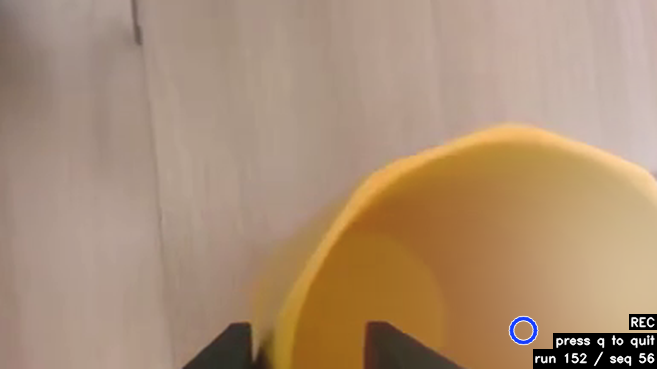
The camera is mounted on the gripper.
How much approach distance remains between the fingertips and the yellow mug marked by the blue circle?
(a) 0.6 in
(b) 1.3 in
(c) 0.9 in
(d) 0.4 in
b
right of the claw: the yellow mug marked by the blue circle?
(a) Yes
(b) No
a
